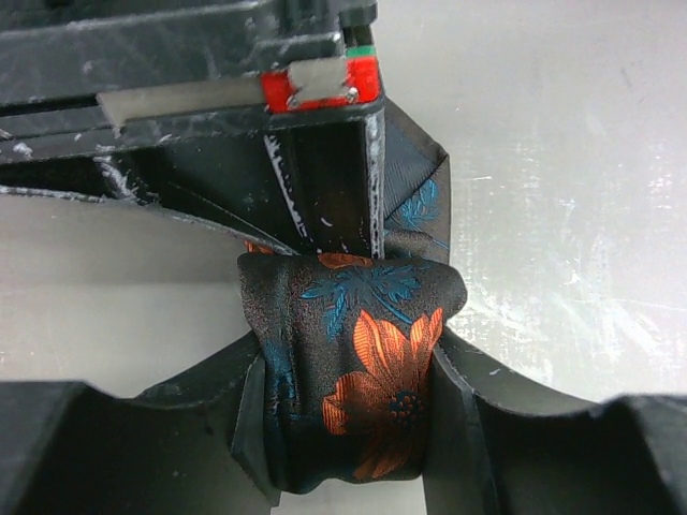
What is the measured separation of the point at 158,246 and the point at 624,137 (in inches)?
7.60

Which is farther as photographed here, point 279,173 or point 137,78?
point 279,173

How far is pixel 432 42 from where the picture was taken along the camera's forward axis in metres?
0.171

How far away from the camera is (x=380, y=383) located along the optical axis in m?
0.079

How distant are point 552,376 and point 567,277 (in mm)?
39

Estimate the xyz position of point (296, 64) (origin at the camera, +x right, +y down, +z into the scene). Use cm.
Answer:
(-0.8, -3.1, 6.7)

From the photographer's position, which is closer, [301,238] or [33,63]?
[33,63]

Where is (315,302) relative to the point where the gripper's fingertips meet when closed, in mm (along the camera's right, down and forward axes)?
(-10, -8, -40)

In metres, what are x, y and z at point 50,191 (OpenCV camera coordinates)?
(-0.066, -0.015, 0.092)

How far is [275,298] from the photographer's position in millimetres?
111

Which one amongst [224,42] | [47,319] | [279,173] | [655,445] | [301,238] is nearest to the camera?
[655,445]

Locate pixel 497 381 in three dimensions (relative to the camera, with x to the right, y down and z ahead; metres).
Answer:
(0.029, 0.024, 0.082)

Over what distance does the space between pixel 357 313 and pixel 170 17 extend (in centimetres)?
7.4

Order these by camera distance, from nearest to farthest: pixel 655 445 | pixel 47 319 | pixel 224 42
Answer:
pixel 655 445, pixel 224 42, pixel 47 319

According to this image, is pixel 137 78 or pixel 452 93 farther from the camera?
pixel 452 93

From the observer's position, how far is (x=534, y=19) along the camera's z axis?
0.570 ft

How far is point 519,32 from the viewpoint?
0.173 metres

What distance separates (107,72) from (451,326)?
13.7 centimetres

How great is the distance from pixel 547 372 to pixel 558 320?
0.021 meters

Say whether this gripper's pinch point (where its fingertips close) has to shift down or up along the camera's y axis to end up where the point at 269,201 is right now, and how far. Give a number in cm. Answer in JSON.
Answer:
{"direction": "up", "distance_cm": 3.5}

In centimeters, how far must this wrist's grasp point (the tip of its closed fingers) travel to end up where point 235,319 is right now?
4.6

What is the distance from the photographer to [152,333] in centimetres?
15.9

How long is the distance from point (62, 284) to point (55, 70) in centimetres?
11.9

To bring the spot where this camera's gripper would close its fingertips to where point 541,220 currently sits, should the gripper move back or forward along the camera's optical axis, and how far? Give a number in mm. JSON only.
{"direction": "forward", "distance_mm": 18}

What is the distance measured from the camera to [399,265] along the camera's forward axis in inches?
4.78

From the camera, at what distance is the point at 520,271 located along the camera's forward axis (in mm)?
166

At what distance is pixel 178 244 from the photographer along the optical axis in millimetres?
162
